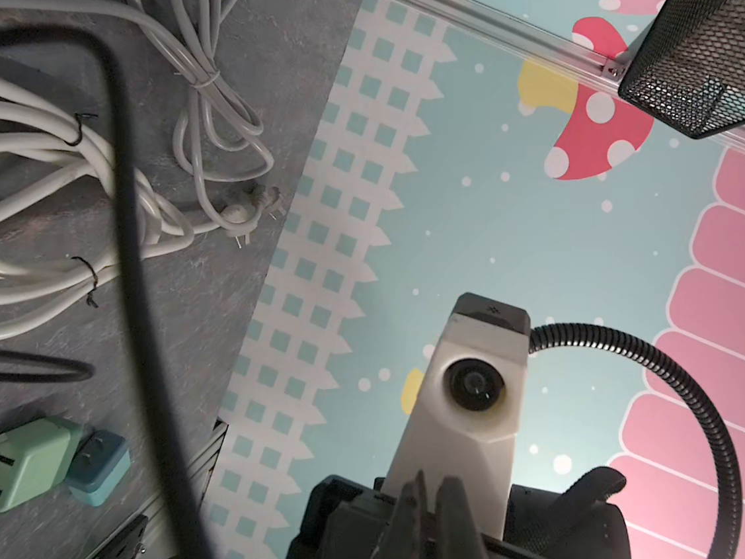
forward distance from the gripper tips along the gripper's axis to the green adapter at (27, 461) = 130 mm
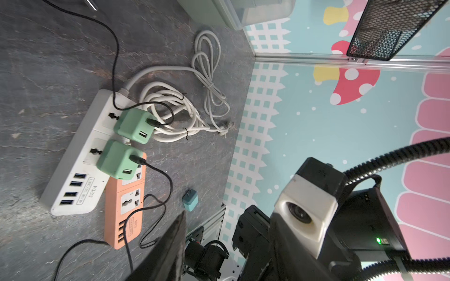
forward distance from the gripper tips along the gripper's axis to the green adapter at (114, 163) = 102 mm
